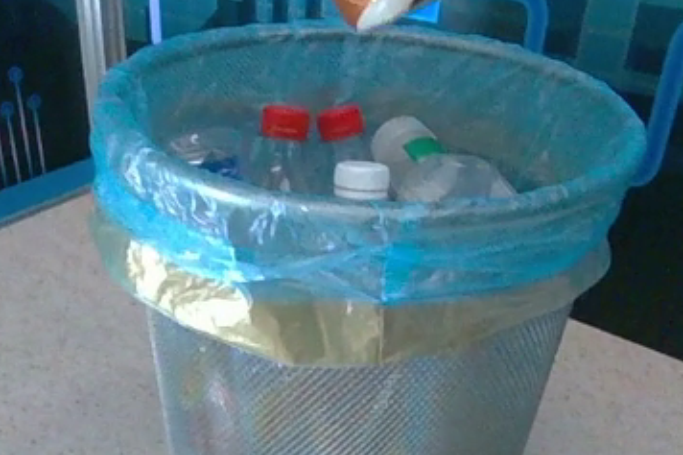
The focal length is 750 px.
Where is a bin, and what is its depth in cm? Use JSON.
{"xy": [353, 354], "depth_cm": 28.1}
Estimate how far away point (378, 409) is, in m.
0.31
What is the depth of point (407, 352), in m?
0.29
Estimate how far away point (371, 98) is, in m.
0.49
